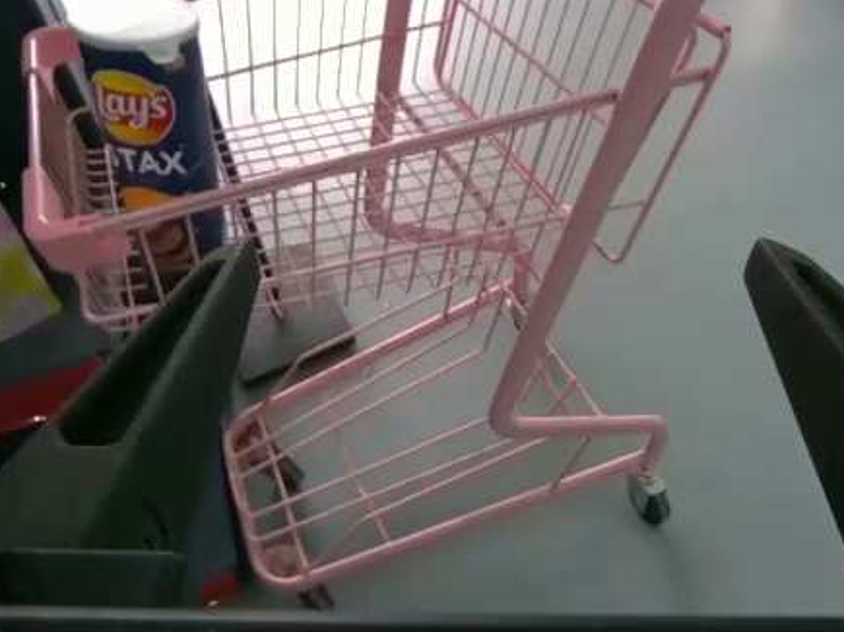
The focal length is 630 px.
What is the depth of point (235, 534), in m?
0.88
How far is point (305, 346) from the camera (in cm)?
118.1
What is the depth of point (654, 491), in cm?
96.5
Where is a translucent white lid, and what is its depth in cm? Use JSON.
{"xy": [144, 22], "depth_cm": 35.5}
